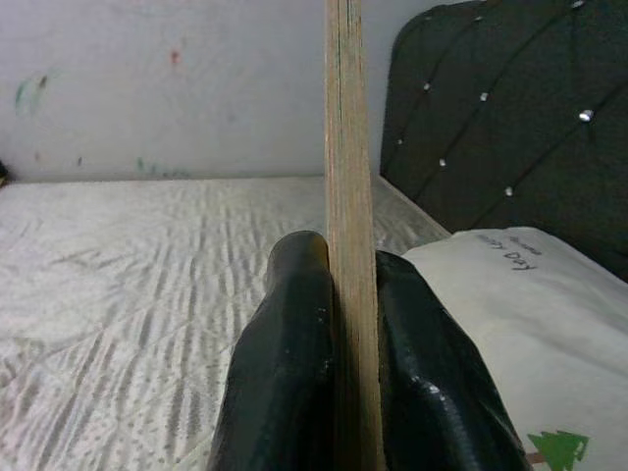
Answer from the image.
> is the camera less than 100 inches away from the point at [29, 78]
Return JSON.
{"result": true}
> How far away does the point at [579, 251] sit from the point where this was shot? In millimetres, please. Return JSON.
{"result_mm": 651}
